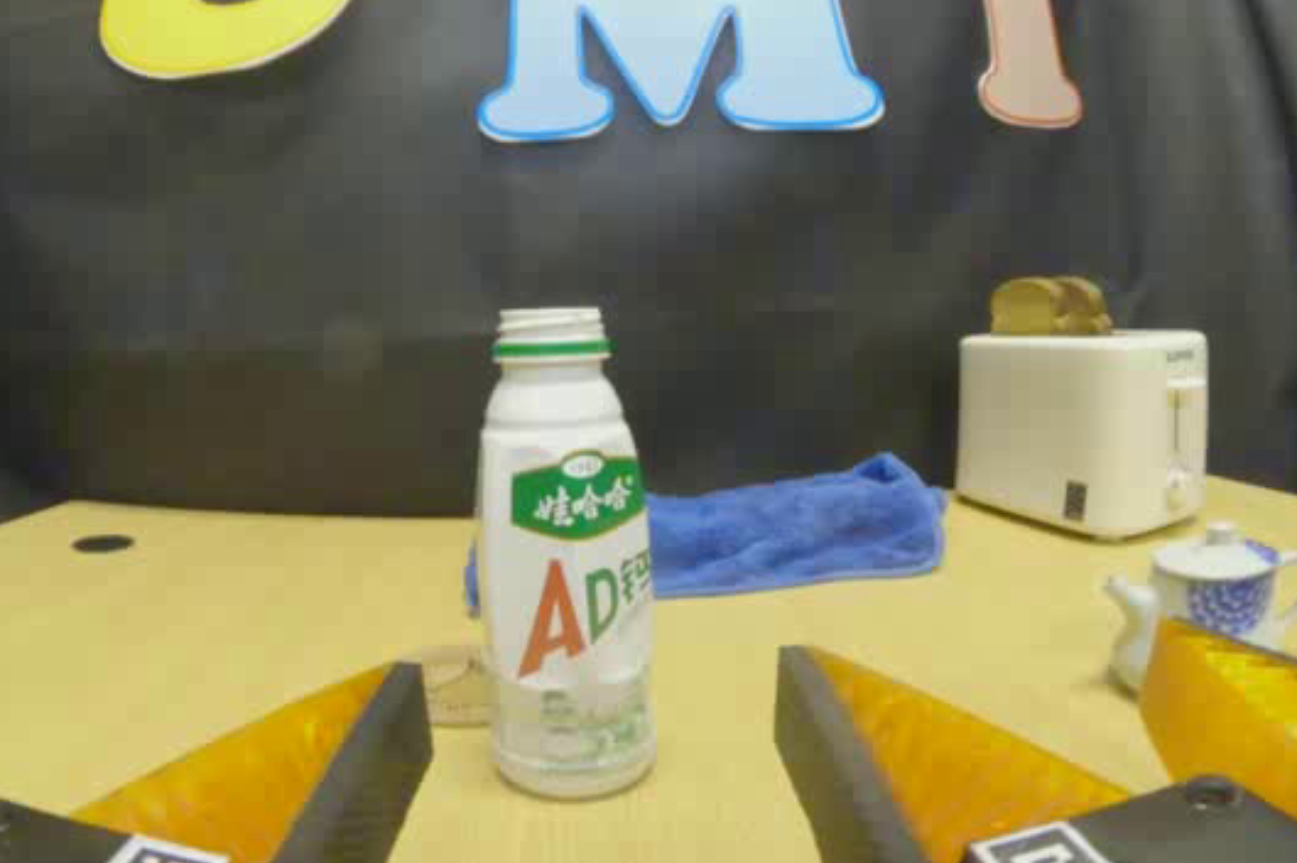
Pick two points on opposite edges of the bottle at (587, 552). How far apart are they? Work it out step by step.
Real size: about 5.8 cm
Endpoints: (479, 554), (648, 552)
Size in pixels = sqrt((648 - 479)^2 + (554 - 552)^2) = 169 px
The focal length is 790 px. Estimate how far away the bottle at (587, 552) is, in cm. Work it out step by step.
Distance from the camera = focal length * real size / size in pixels = 790 * 5.8 / 169 = 27.1 cm
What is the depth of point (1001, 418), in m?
0.610
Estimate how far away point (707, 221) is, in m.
0.675
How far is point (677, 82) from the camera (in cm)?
66.3
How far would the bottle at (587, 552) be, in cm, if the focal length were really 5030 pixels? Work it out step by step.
Distance from the camera = focal length * real size / size in pixels = 5030 * 5.8 / 169 = 172.6 cm
